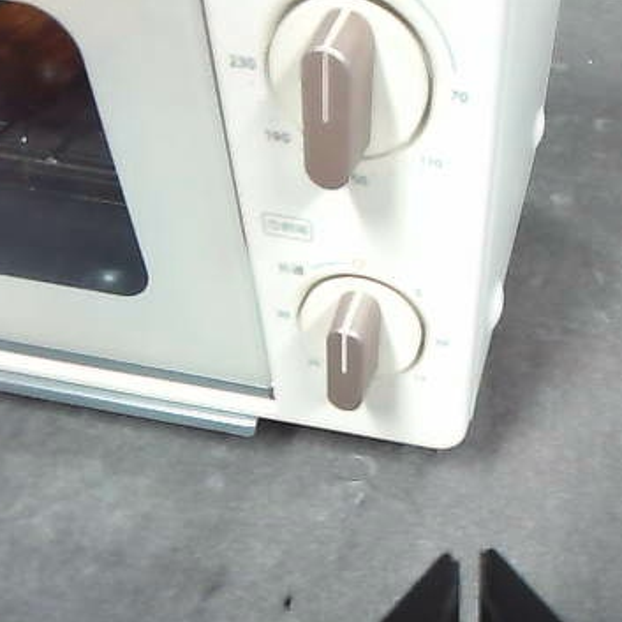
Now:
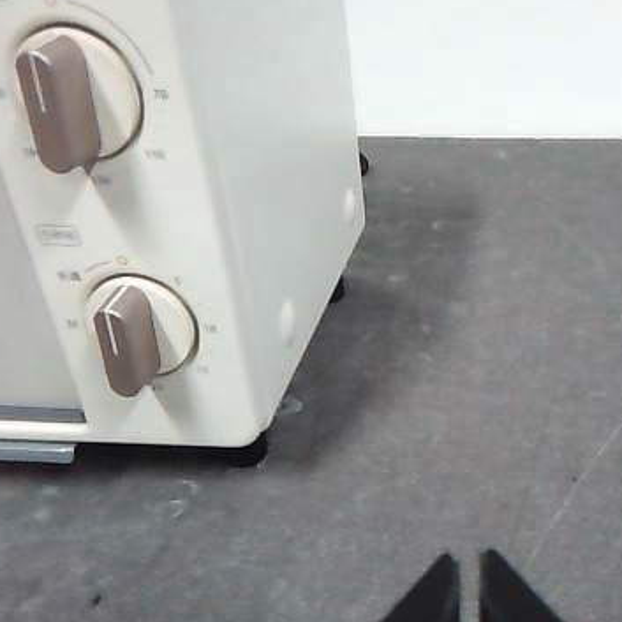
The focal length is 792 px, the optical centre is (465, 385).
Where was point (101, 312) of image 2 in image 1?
[338, 331]
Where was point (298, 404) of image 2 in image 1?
hidden
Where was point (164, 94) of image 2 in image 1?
[464, 97]
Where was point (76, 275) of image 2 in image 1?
[300, 270]
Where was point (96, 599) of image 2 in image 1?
[286, 602]
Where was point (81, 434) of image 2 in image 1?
[268, 411]
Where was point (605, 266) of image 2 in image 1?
out of view
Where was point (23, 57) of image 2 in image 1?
[315, 52]
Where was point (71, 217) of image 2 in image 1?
[308, 211]
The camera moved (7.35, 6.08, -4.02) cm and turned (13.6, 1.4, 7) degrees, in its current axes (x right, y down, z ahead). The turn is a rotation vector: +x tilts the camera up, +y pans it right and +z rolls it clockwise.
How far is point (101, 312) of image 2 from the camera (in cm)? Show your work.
Match in image 1: (338, 331)
Lens distortion: small
With the camera's turn undone = (338, 331) rotated by (-13.6, -1.4, -7) degrees = (322, 538)
Parallax in y = 538 - 312 = 226 px
Pixels from centre = 538 - 385 = 153 px
Depth = (focal length × move down - pixels from centre × move ahead) / parallax = (792 × 6.08 - 153 × (-4.02)) / 226 = (4815.36 - (-615.06)) / 226 = 5430.42 / 226 = 24.0 cm
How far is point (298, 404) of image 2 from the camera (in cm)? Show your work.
Match in image 1: hidden, so can't triangulate
Estimated depth ≈ 35.9 cm
